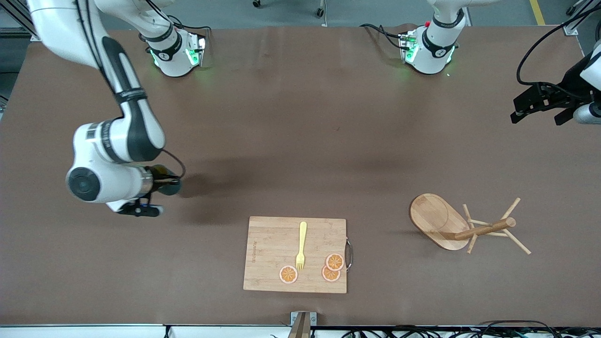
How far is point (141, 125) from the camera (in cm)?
63.1
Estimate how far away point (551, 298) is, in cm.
96.6
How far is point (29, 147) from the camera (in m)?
1.19
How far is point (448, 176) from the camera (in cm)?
112.6
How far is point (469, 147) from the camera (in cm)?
115.8
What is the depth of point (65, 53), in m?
0.59
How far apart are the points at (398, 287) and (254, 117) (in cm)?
79.7
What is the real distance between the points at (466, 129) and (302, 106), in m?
0.64
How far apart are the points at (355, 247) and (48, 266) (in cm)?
102.2
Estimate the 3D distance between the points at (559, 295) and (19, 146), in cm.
195.7
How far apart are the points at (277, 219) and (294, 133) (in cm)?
34.2
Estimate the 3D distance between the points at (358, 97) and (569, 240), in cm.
86.7
